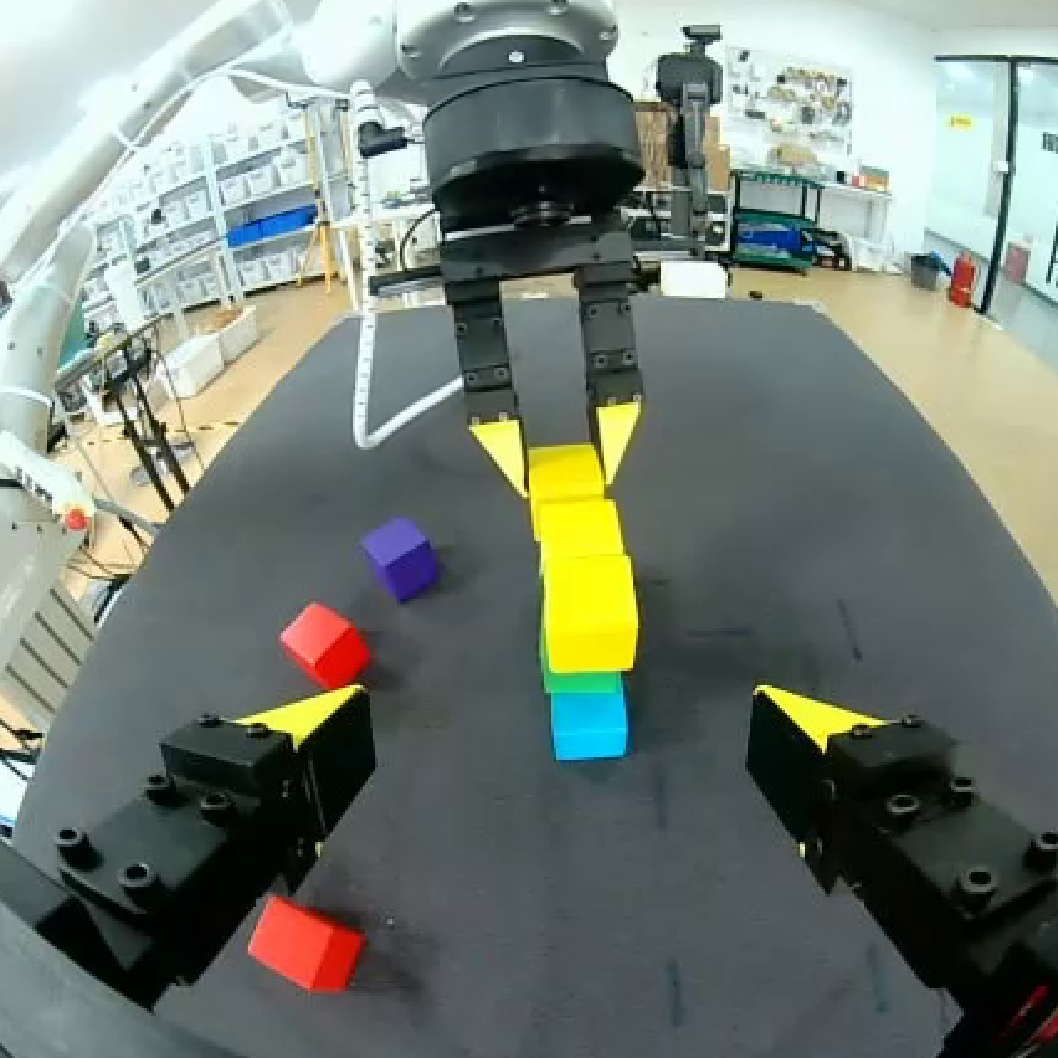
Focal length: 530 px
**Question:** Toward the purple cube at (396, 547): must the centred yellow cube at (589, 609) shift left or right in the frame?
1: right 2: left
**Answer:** 2: left

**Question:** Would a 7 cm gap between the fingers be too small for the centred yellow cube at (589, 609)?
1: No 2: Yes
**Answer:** 1: No

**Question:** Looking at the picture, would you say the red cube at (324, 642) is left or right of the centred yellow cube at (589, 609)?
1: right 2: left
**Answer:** 2: left

